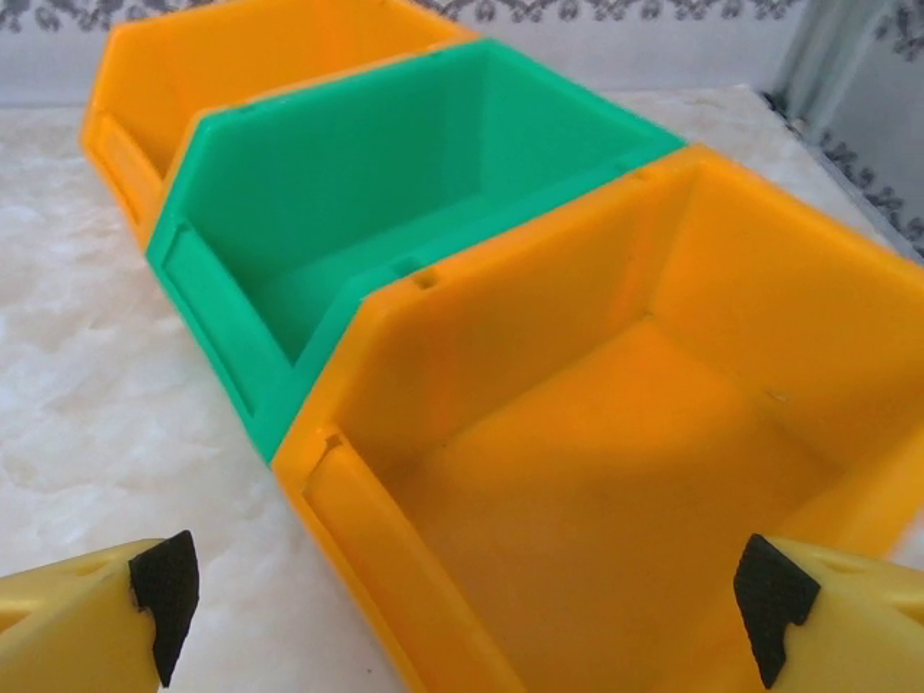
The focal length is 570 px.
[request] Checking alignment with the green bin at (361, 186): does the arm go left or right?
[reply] left
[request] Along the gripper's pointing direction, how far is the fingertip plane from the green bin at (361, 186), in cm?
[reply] 20.1
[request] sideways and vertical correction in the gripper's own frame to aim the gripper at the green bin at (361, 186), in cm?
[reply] left by 4.6; up by 2.7
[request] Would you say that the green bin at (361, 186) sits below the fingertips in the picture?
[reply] no
